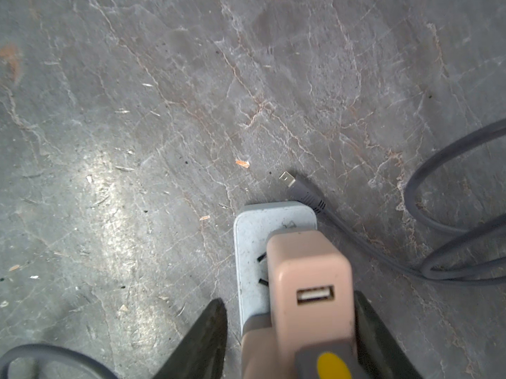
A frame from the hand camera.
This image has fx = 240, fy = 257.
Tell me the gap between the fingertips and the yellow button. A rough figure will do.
3 centimetres
